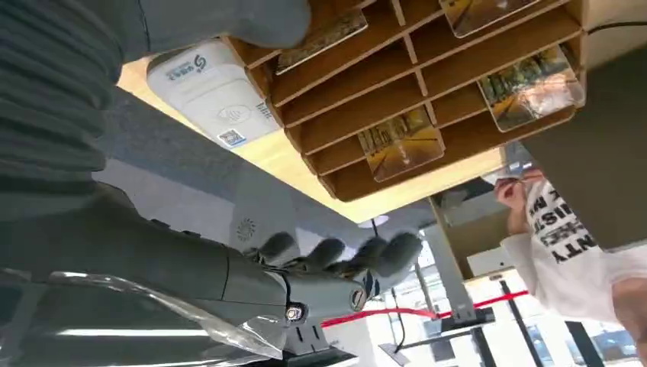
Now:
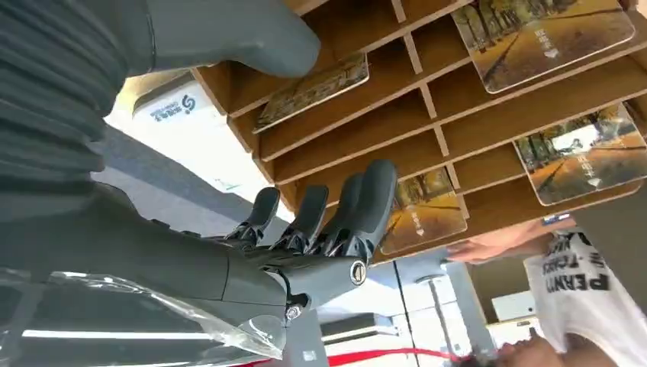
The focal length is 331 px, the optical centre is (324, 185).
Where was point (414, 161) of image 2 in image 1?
[400, 102]
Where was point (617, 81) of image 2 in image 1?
[554, 28]
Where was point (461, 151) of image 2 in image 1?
[437, 90]
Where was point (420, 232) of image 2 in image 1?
[406, 161]
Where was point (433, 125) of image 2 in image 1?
[415, 68]
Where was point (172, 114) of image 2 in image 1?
[185, 73]
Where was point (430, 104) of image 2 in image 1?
[412, 51]
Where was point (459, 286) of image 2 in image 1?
[437, 249]
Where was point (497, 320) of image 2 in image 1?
[472, 276]
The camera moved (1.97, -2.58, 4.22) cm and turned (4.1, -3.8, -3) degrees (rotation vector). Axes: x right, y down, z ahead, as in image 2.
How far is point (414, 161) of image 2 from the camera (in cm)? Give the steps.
Same point in image 1: (400, 102)
Lens distortion: small
Corrected for the turn = (400, 102) rotated by (-4.1, 3.8, 3) degrees = (426, 130)
Shift in y = 130 - 161 = -31 px
Pixels from centre = 130 - 185 = -55 px
Depth = (focal length * move down - pixels from centre * move ahead) / shift = (331 * (-2.58) - (-55) * 4.22) / (-31) = (-853.98 - (-232.1)) / (-31) = -621.88 / (-31) = 20.1 cm
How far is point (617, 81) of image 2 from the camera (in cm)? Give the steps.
Same point in image 1: (554, 28)
Lens distortion: small
Corrected for the turn = (554, 28) rotated by (-4.1, 3.8, 3) degrees = (588, 62)
Shift in x = 588 - 617 = -29 px
Pixels from centre = 588 - 324 = 264 px
Depth = (focal length * move right - pixels from centre * move ahead) / shift = (331 * 1.97 - 264 * 4.22) / (-29) = (652.07 - 1114.08) / (-29) = -462.01 / (-29) = 15.9 cm
